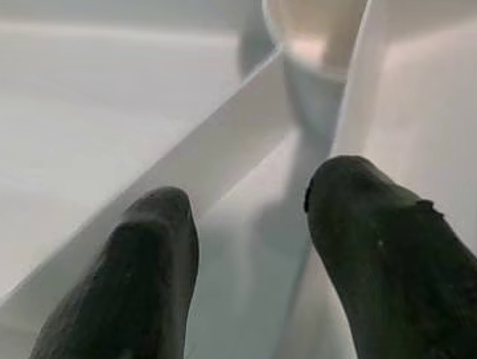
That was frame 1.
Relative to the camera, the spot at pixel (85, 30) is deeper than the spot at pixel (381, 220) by 5 inches.
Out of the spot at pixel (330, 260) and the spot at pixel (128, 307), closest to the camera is the spot at pixel (128, 307).
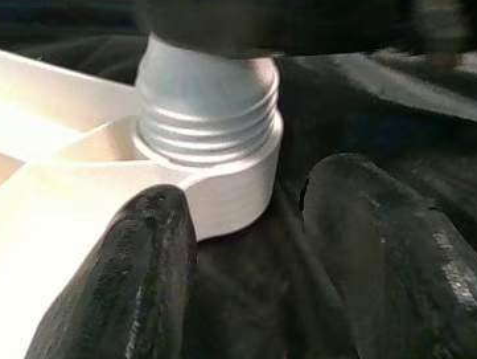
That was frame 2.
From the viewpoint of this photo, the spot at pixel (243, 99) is 6 inches away.
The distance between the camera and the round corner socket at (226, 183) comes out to 6 inches.
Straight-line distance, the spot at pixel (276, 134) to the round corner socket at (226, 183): 1 inch.
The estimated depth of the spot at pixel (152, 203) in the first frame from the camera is 4 inches.
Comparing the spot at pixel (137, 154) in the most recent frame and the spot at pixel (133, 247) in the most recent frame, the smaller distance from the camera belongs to the spot at pixel (133, 247) in the most recent frame.
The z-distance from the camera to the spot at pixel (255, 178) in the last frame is 7 inches.
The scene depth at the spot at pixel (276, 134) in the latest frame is 7 inches.
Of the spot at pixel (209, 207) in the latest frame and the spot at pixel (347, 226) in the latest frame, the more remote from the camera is the spot at pixel (209, 207) in the latest frame.
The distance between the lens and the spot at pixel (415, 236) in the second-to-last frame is 3 inches.
